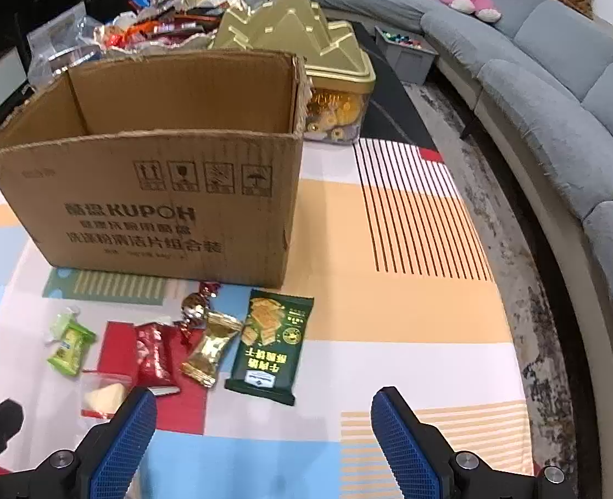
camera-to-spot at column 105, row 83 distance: 27 centimeters
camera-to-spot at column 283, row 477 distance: 20 centimeters
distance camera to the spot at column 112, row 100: 28 centimeters
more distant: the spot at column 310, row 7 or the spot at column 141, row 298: the spot at column 310, row 7
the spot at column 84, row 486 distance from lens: 5 centimeters
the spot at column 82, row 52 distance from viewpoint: 33 centimeters
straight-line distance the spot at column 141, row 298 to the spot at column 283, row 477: 19 centimeters
